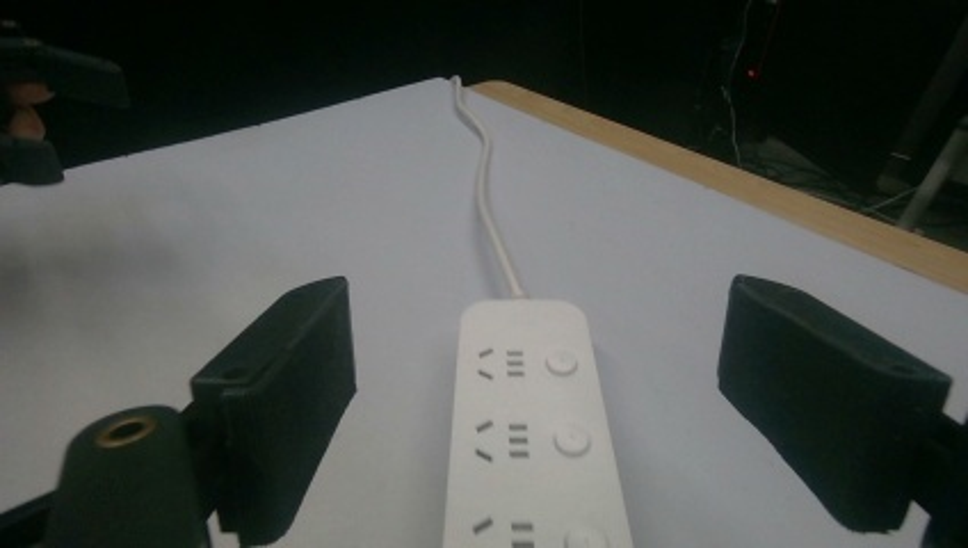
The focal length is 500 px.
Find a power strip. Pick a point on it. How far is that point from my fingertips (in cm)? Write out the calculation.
Where the fingertips would meet: pixel (522, 312), depth ≈ 11.2 cm
Power strip: pixel (533, 480), depth ≈ 19.0 cm
Forward = object depth − fingertip depth = 19.0 − 11.2 = 7.8 cm
Right of the fingertips ≈ 1.1 cm
Down from the fingertips ≈ 7.1 cm
Straight-line distance = √(forward² + right² + down²) = √(7.8² + 1.1² + 7.1²) = 10.6 cm
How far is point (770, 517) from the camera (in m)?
0.21
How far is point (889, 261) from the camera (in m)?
0.35
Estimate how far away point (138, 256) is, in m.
0.36
